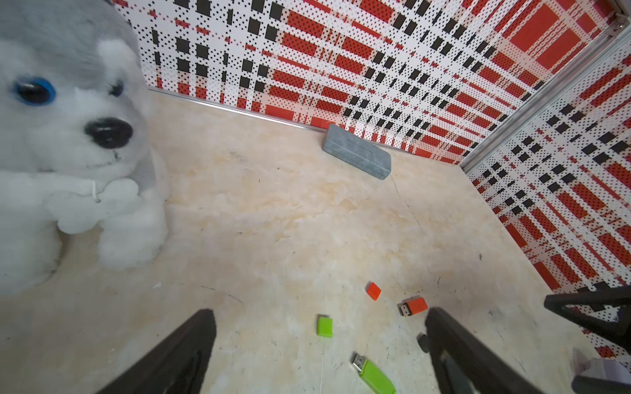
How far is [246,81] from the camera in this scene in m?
0.462

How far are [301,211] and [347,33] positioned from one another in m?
0.336

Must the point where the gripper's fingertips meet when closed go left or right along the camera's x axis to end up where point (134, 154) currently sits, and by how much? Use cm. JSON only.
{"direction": "left", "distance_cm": 12.3}

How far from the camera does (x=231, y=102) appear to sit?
19.04 inches

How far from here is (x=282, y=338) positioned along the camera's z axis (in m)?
0.247

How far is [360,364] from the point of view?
0.260 m

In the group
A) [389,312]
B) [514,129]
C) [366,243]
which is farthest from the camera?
[514,129]

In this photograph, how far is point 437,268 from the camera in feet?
1.353

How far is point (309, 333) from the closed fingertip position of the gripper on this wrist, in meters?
0.196

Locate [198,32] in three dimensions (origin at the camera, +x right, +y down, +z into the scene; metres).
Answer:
(-0.207, -0.260, 0.379)

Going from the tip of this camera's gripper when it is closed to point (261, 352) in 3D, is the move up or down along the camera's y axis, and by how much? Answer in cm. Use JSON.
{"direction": "down", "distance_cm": 10.5}

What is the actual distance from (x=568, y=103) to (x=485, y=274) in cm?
51.4

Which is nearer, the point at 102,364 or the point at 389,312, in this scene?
the point at 102,364

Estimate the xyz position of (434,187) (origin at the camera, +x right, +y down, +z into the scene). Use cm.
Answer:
(30.7, -1.8, 59.0)

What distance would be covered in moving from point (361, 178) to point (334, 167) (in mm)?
65

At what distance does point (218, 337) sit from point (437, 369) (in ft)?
0.703

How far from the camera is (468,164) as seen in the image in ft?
2.535

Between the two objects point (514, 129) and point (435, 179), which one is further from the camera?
point (514, 129)

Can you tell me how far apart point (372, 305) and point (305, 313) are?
0.102m

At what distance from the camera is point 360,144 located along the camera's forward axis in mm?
494

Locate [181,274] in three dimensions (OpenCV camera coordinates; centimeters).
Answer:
(-15.1, 8.2, 24.3)

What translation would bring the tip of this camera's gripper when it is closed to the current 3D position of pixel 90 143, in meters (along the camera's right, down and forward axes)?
(-0.131, -0.078, 0.031)

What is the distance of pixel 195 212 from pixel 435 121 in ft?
2.143

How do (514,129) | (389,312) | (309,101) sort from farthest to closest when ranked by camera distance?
(514,129), (309,101), (389,312)

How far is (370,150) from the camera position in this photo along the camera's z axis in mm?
498

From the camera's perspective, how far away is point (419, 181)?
576 mm

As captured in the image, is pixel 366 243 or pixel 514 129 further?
pixel 514 129
